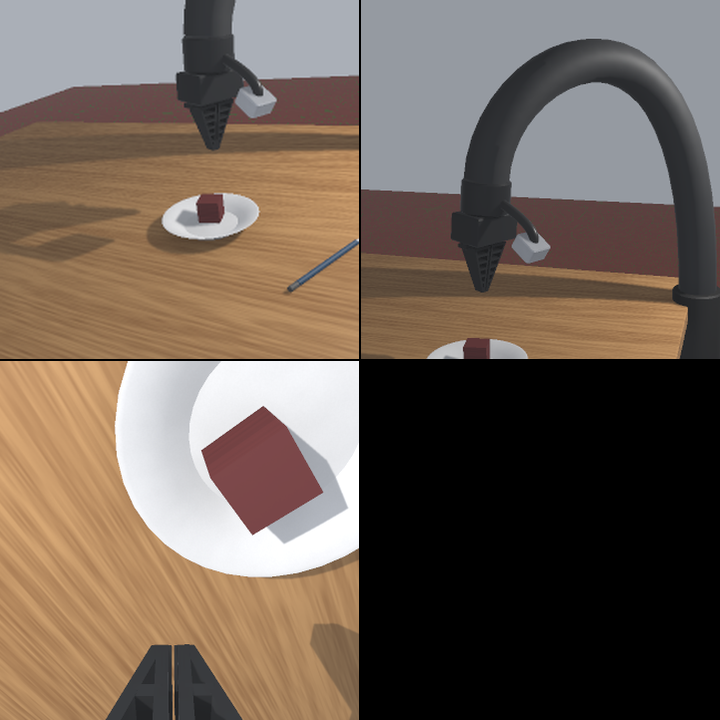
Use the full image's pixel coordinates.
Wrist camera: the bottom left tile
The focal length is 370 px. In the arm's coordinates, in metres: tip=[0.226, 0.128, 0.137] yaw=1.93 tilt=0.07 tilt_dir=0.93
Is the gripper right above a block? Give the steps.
Block: pixel (260, 470)
Going straight down, the gripper lands at: (165, 526)
Error right in the picture ≈ 0.037 m
Error up in the picture ≈ 0.035 m
Picture right, in the arm's axes = (cos(yaw), sin(yaw)) = (cos(1.93), sin(1.93)) = (-0.352, 0.936)
Picture up, in the arm's axes = (-sin(yaw), cos(yaw)) = (-0.936, -0.352)
Move = error right · picture right + error up · picture up = 0.037 · (-0.352, 0.936) + 0.035 · (-0.936, -0.352) = (-0.046, 0.022) m
New position = tip + move = (0.226, 0.128) + (-0.046, 0.022) = (0.180, 0.150) m
Distance to move = √((-0.046)² + 0.022²) = 0.051 m
Lined up (within 0.02 m)? 0.051 ≥ 0.02, so no
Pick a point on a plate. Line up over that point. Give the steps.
Plate: pixel (336, 426)
Going straight down, the gripper lands at: (165, 526)
Error right in the picture ≈ 0.079 m
Error up in the picture ≈ 0.042 m
Picture right, in the arm's axes = (cos(yaw), sin(yaw)) = (cos(1.93), sin(1.93)) = (-0.352, 0.936)
Picture up, in the arm's axes = (-sin(yaw), cos(yaw)) = (-0.936, -0.352)
Move = error right · picture right + error up · picture up = 0.079 · (-0.352, 0.936) + 0.042 · (-0.936, -0.352) = (-0.067, 0.059) m
New position = tip + move = (0.226, 0.128) + (-0.067, 0.059) = (0.159, 0.187) m
Distance to move = √((-0.067)² + 0.059²) = 0.089 m
Lined up before moving (within 0.02 m)? 0.089 ≥ 0.02, so no
